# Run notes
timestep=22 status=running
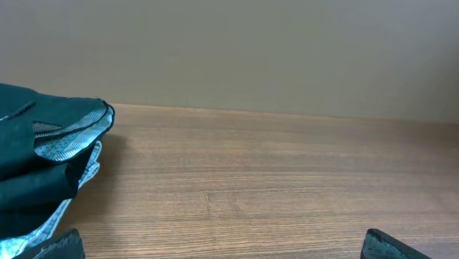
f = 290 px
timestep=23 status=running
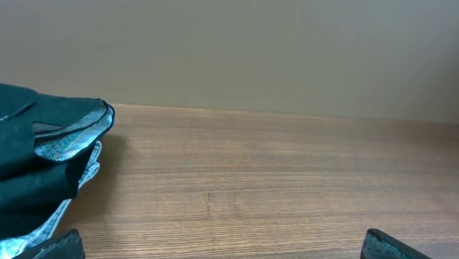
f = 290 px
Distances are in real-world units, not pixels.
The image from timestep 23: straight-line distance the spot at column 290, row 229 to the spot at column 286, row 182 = 10 cm
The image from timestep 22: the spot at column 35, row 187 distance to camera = 23 cm
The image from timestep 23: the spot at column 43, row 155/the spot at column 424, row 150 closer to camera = The spot at column 43, row 155
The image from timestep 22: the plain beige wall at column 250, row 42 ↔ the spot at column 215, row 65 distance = 8 cm
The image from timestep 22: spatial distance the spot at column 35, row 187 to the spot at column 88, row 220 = 10 cm
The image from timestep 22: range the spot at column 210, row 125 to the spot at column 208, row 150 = 9 cm
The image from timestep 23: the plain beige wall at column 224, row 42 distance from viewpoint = 56 cm
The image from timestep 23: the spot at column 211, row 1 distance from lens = 52 cm
